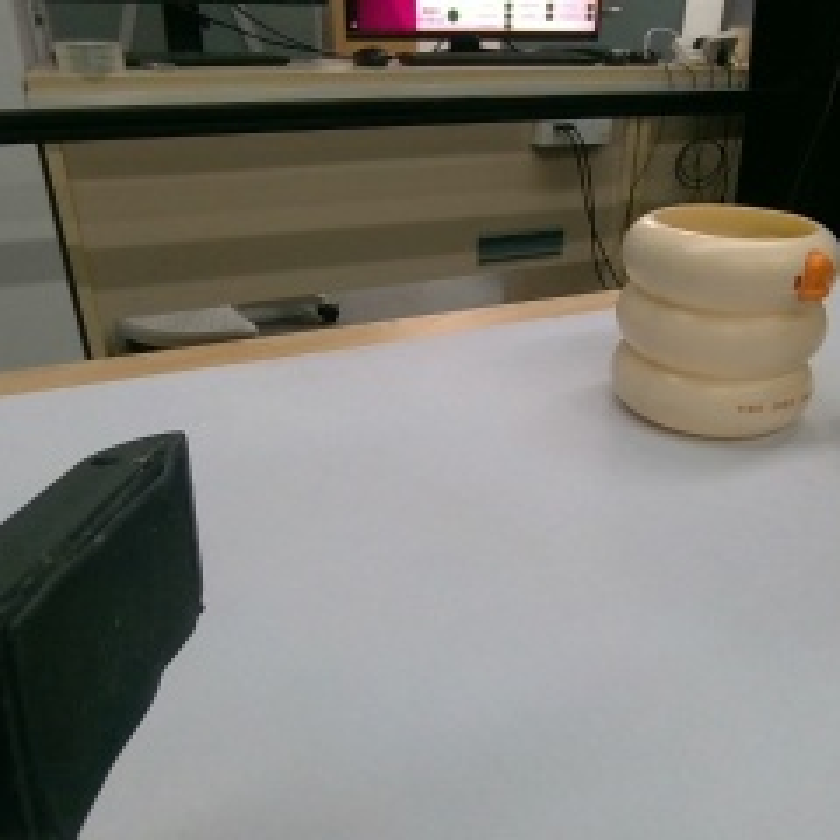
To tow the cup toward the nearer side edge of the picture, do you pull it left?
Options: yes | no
no
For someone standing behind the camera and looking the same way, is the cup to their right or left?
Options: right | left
right
